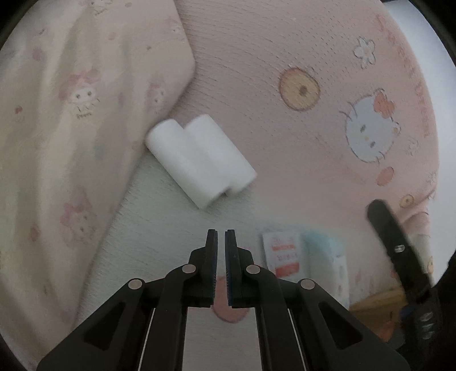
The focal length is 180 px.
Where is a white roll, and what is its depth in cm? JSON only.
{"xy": [203, 129], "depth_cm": 19.5}
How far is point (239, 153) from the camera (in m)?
0.212
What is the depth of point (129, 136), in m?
0.151
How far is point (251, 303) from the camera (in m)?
0.065
